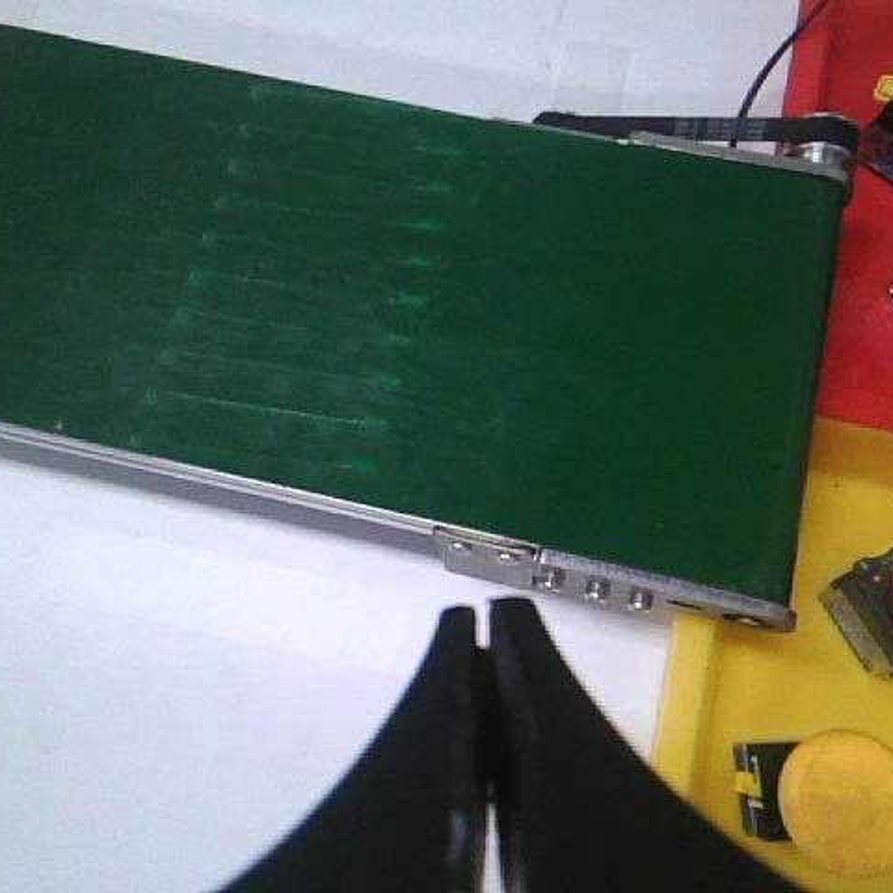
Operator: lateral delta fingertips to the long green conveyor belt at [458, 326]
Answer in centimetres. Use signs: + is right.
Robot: -1.1
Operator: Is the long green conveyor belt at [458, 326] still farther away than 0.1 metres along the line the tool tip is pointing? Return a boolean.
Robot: True
